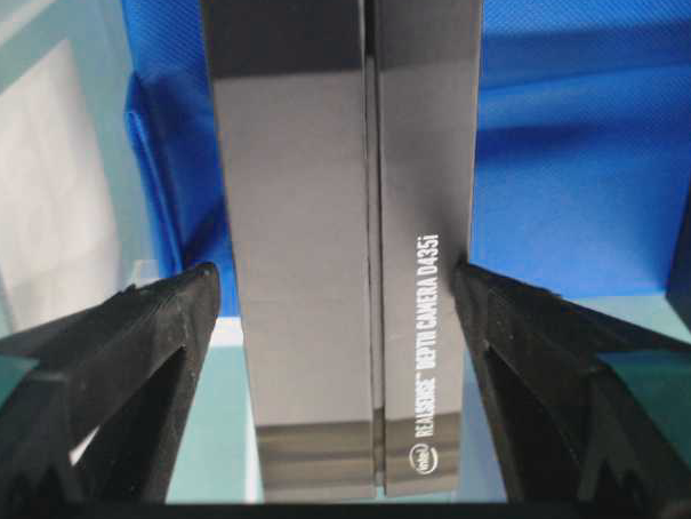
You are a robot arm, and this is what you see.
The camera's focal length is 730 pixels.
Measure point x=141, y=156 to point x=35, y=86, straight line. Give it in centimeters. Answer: 6.4 centimeters.
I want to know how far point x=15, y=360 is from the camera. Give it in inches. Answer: 4.0 inches.
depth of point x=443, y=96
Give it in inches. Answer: 5.8 inches.
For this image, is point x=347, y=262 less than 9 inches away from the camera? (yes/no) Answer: Yes.
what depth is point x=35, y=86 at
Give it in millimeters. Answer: 158 millimeters.
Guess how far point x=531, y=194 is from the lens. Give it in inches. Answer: 10.3 inches.
